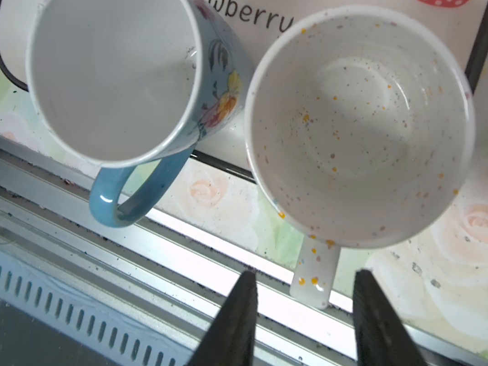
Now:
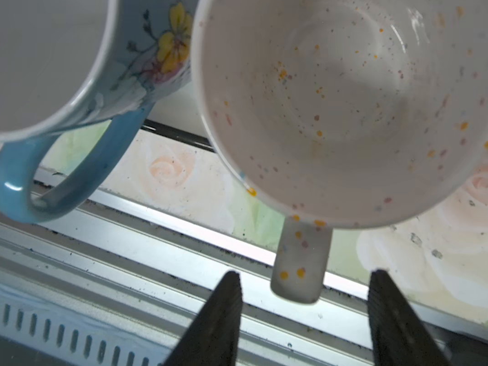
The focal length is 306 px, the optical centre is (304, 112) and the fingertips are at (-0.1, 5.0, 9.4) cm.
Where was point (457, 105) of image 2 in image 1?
[439, 158]
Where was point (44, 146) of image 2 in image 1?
[130, 170]
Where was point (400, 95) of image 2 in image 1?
[404, 141]
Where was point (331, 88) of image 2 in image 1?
[346, 132]
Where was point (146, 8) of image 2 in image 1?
[215, 79]
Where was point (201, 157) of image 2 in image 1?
[234, 183]
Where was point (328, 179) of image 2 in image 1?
[338, 209]
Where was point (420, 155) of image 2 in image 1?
[411, 195]
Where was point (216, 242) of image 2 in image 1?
[241, 258]
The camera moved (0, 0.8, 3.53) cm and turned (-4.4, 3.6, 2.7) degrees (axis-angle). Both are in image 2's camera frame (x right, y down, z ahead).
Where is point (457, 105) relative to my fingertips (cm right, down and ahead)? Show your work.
Same point in image 1: (439, 158)
Lens distortion: small
With the camera's turn undone = (439, 158) rotated by (4.4, -3.6, -2.7) degrees = (417, 128)
Shift in x = 417 - 457 = -40 px
Pixels from centre = 417 - 304 = 113 px
Depth = (focal length * move right - pixels from centre * move ahead) / shift = (306 * 0 - 113 * 3.53) / (-40) = (0 - 398.89) / (-40) = -398.89 / (-40) = 10.0 cm
Right of the camera = (x - centre x) * depth / focal length = (457 - 304) * 10.0 / 306 = 5.0 cm
Down from the camera = (y - centre y) * depth / focal length = (105 - 112) * 10.0 / 306 = -0.2 cm
Offset = (right, down, depth) - fingertips = (5.0, -0.2, 10.0) - (-0.1, 5.0, 9.4) = (5.1, -5.2, 0.6) cm
Between the fingers? no
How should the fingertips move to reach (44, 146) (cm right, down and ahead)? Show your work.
Same point in image 1: (130, 170)
Lens distortion: small
With the camera's turn undone = (130, 170) rotated by (4.4, -3.6, -2.7) degrees = (109, 156)
Shift in x = 109 - 44 = 65 px
Pixels from centre = 109 - 304 = -195 px
Depth = (focal length * move right - pixels from centre * move ahead) / shift = (306 * 0 - (-195) * 3.53) / 65 = (0 - (-688.35)) / 65 = 688.35 / 65 = 10.6 cm
Right of the camera = (x - centre x) * depth / focal length = (44 - 304) * 10.6 / 306 = -9.0 cm
Down from the camera = (y - centre y) * depth / focal length = (146 - 112) * 10.6 / 306 = 1.2 cm
Offset = (right, down, depth) - fingertips = (-9.0, 1.2, 10.6) - (-0.1, 5.0, 9.4) = (-8.9, -3.8, 1.2) cm
Between the fingers? no
